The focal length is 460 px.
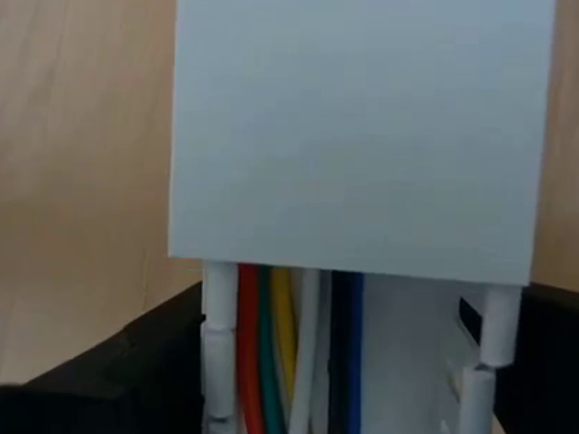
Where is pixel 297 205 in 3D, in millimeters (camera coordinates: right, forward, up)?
(1, 69, 2)

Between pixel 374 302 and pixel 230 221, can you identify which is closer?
pixel 230 221

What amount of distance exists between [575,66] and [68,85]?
0.373 ft

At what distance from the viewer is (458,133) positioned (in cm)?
6.6

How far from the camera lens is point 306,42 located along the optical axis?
67 mm

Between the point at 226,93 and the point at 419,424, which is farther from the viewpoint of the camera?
the point at 419,424

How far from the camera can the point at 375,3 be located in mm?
66

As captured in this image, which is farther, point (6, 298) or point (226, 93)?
point (6, 298)

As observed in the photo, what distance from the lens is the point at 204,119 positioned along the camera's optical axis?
7.0cm

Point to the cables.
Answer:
(286, 364)

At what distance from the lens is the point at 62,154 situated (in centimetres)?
11.2

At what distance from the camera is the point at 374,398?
107 mm

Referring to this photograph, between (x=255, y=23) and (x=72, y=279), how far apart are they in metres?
0.08

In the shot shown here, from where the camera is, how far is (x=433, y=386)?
0.345ft

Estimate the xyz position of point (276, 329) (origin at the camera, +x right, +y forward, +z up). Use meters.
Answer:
(-0.002, 0.090, -0.022)

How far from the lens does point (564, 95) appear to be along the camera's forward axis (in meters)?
0.09

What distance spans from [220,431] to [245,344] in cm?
1.5

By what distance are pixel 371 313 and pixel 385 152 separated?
1.96 inches
